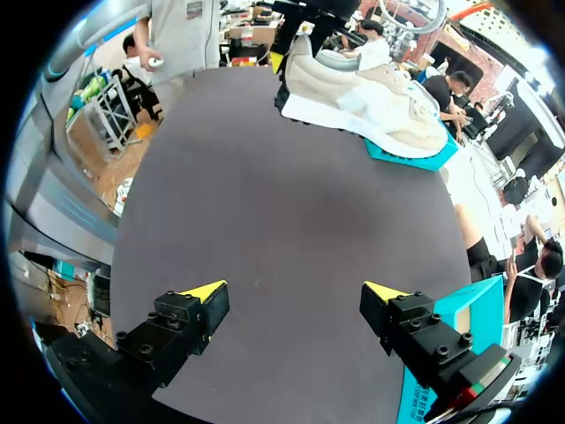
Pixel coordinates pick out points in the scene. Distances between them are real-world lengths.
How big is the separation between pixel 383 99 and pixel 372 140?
0.068 m

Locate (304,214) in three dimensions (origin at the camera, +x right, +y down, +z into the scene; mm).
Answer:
(17, -6, 370)

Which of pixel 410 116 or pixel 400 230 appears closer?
pixel 410 116

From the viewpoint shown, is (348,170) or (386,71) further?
(348,170)

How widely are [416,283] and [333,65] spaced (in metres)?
0.447

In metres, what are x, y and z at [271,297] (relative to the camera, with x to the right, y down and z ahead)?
(-0.041, 0.137, 0.298)

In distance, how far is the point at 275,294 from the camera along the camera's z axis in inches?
11.83

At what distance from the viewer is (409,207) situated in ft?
1.399

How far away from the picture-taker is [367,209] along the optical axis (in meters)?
0.400

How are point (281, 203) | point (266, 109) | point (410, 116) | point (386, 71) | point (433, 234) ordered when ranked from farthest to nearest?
1. point (266, 109)
2. point (433, 234)
3. point (281, 203)
4. point (410, 116)
5. point (386, 71)

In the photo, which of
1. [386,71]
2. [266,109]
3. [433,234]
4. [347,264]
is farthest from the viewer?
[266,109]

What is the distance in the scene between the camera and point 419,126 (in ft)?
0.643

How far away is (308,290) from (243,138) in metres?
0.386

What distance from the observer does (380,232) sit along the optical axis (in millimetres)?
381

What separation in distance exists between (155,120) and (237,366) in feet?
7.450

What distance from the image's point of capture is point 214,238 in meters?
0.323

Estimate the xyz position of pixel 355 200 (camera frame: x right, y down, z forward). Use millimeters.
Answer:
(135, -37, 404)

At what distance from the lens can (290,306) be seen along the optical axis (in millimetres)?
295

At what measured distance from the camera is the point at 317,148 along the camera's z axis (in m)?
0.453

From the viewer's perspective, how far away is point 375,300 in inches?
3.55

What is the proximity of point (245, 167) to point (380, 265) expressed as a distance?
1.181ft

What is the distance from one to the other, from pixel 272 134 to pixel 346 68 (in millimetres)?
313

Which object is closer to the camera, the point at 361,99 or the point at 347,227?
the point at 361,99
